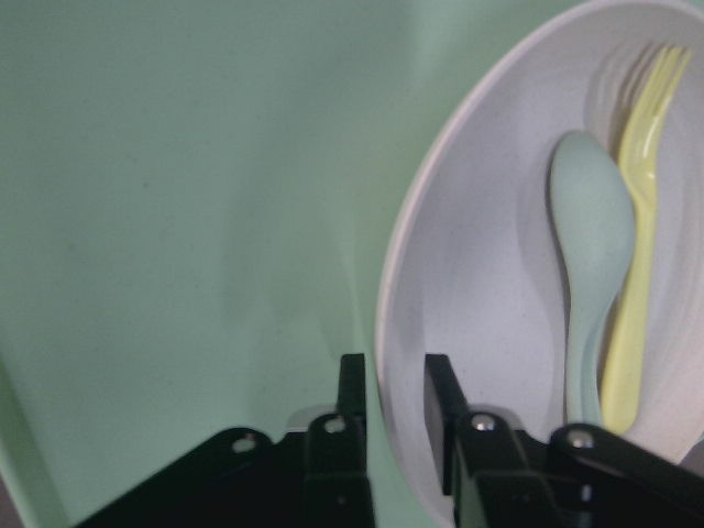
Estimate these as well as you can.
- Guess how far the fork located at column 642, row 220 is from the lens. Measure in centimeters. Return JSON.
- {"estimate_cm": 20.0}
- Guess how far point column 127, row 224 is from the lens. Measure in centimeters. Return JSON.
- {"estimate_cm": 13.1}
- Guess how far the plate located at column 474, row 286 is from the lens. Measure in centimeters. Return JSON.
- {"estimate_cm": 18.0}
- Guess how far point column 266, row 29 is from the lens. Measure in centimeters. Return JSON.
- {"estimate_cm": 13.5}
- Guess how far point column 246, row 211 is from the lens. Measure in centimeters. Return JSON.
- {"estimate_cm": 14.4}
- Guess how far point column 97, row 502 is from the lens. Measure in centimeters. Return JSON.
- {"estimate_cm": 9.6}
